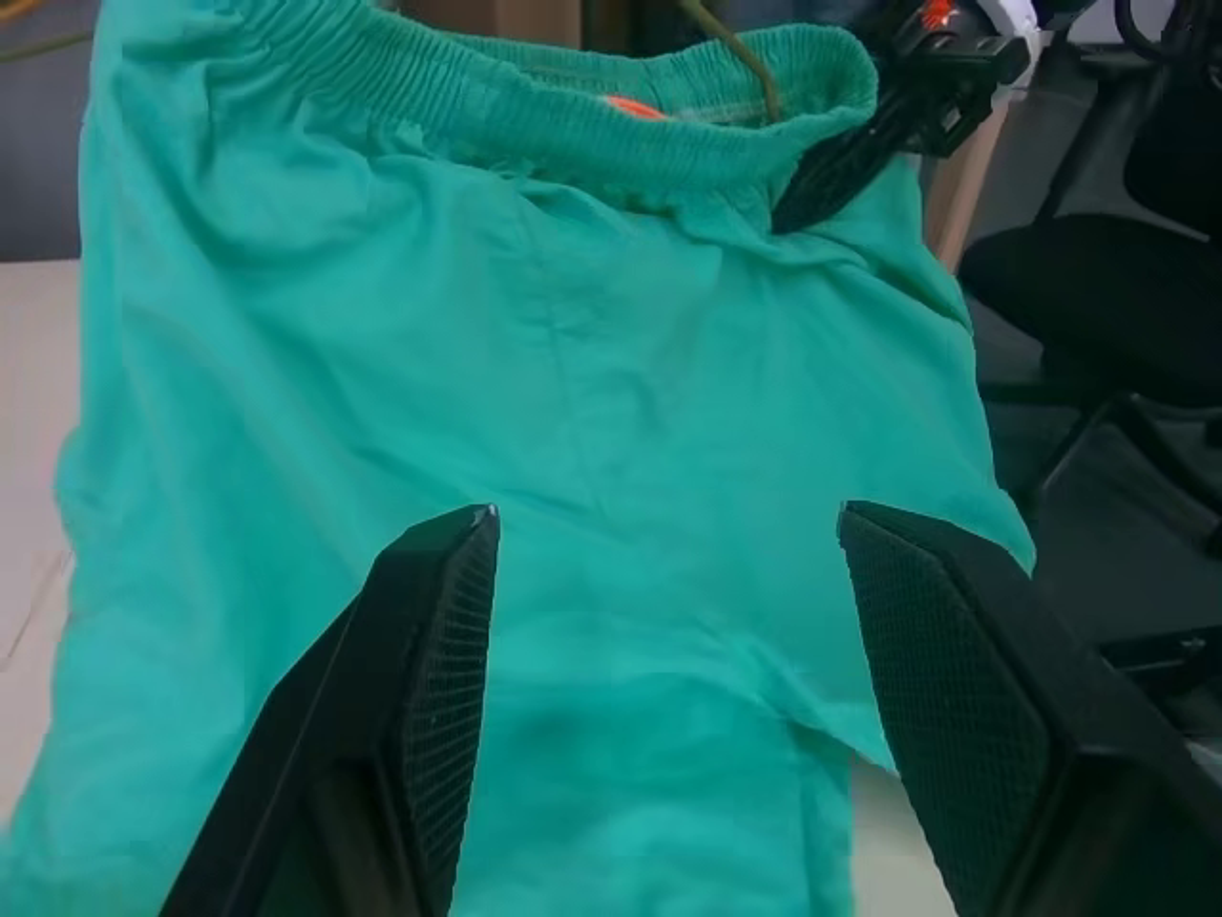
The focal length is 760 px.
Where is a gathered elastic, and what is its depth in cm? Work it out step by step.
Pixel: (503, 100)
Endpoints: (299, 85), (868, 117)
Size in pixels = √((868 - 299)² + (117 - 85)²) = 570 px
True size ≈ 18.4 cm
Distance from the camera = focal length · true size / size in pixels = 760 · 18.4 / 570 = 24.5 cm
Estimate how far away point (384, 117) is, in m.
0.221
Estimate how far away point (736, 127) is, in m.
0.275
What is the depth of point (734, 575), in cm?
25.0
